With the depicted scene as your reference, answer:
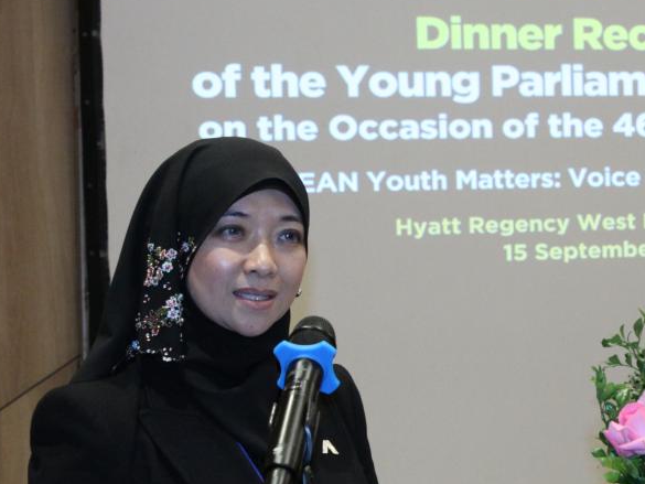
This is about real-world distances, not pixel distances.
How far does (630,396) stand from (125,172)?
3004mm

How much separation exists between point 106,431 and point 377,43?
10.2 ft

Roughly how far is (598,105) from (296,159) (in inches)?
42.7

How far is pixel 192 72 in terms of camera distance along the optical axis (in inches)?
179

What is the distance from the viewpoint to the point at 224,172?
1862mm

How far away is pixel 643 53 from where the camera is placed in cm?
492

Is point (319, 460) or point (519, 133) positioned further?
point (519, 133)

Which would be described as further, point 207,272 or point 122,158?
point 122,158

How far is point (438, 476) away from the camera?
15.6ft

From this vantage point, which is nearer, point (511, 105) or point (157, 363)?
point (157, 363)

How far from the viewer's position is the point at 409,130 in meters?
4.71

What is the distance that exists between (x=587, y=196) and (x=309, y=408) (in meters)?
3.63

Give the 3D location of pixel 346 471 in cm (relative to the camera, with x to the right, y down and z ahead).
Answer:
(3, 32, 198)

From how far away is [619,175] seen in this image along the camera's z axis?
16.1 feet

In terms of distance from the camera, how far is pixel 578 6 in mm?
4862

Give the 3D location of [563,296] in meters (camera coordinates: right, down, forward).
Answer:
(0.83, 0.19, 4.84)

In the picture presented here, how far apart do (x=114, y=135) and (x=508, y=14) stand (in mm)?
1380

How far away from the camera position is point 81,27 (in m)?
4.50

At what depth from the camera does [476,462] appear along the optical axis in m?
4.77

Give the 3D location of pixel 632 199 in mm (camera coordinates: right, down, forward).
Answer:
(1080, -151, 4912)

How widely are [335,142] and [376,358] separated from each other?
72 cm
